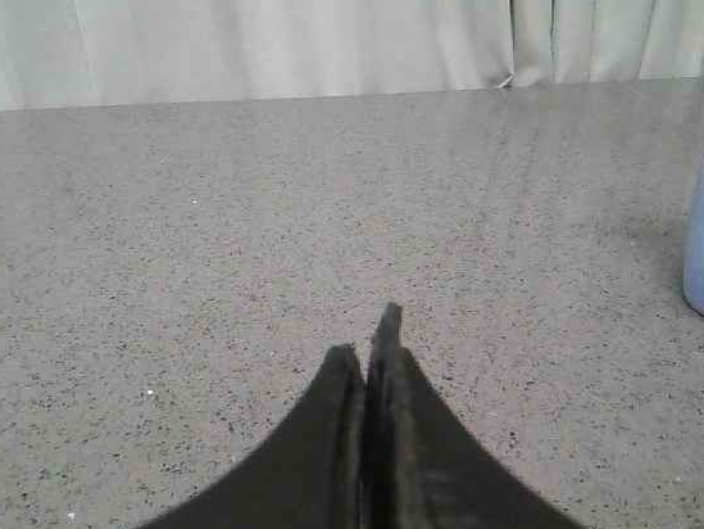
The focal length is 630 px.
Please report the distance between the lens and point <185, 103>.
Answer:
In camera coordinates, point <185, 103> has a depth of 79.6 cm.
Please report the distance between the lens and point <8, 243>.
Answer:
In camera coordinates, point <8, 243> has a depth of 51.4 cm.
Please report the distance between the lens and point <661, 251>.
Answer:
In camera coordinates, point <661, 251> has a depth of 47.8 cm.
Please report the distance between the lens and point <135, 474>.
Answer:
In camera coordinates, point <135, 474> has a depth of 32.0 cm.
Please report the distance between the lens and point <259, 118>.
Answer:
In camera coordinates, point <259, 118> has a depth of 74.7 cm.
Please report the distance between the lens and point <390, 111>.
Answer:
In camera coordinates, point <390, 111> has a depth of 76.0 cm.
